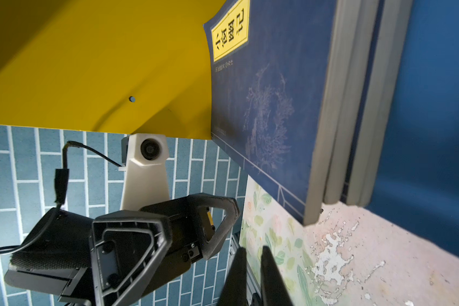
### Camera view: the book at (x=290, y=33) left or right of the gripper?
right

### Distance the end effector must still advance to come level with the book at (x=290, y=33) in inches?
1.6

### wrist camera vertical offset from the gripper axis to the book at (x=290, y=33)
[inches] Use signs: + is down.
-3.7

